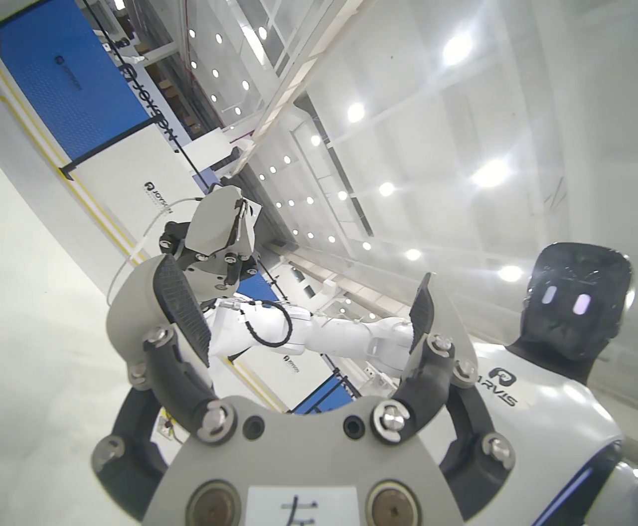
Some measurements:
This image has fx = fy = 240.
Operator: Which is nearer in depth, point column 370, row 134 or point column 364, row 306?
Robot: point column 370, row 134
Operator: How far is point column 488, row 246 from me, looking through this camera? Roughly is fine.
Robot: 6.7 m
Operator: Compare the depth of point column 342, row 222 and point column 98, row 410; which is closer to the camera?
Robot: point column 98, row 410
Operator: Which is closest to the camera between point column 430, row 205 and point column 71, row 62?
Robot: point column 71, row 62
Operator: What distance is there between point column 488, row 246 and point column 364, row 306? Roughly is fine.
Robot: 5.7 m
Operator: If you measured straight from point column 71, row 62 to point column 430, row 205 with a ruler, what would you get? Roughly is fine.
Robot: 8.2 m
